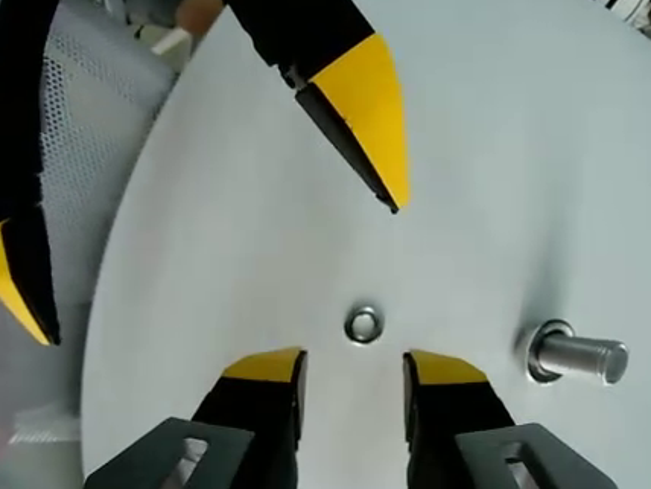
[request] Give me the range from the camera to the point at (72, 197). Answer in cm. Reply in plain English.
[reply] Looks like 17 centimeters.
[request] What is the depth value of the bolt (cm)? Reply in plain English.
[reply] Close to 11 centimeters.
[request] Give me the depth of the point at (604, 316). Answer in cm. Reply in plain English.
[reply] It's 15 centimeters away.
